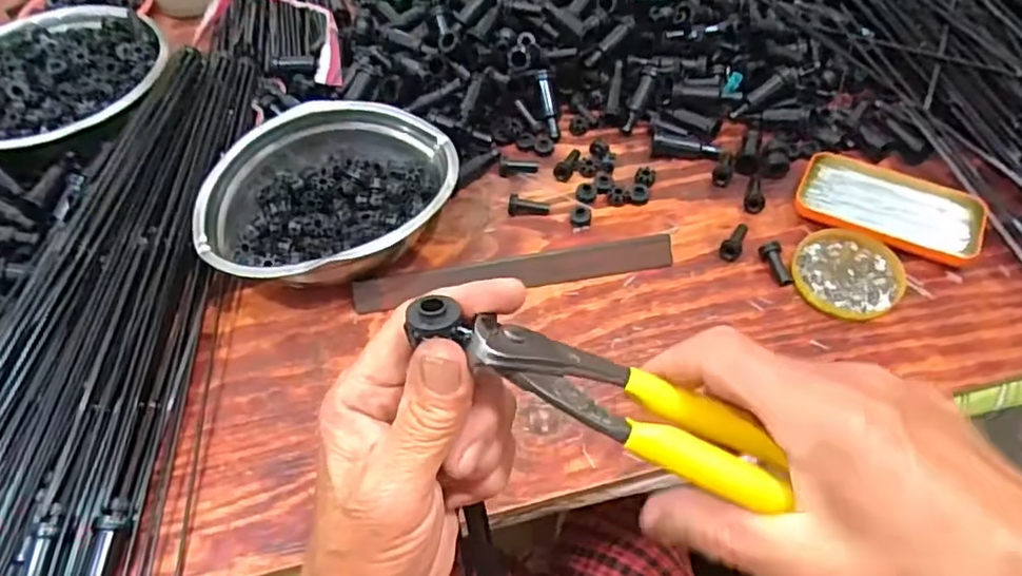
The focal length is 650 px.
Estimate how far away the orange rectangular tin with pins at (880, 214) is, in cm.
56.1
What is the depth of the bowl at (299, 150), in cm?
56.2
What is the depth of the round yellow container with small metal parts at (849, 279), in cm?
52.5
